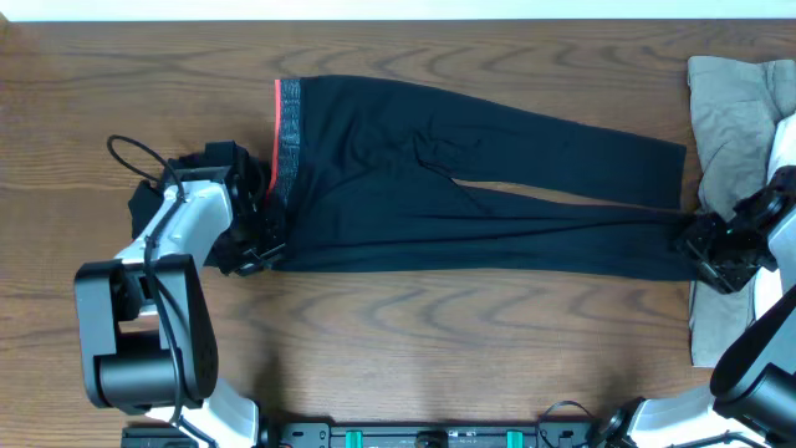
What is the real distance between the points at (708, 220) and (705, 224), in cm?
0.7
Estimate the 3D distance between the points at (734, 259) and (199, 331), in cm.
66.0
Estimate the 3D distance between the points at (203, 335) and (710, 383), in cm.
45.1
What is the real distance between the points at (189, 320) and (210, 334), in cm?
5.4
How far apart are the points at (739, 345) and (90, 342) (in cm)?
55.2
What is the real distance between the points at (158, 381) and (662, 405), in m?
0.534
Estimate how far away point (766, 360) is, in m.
0.455
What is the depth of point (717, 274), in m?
0.782
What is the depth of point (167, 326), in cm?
46.4
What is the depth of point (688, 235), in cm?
78.8
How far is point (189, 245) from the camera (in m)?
0.534
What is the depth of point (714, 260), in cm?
77.4
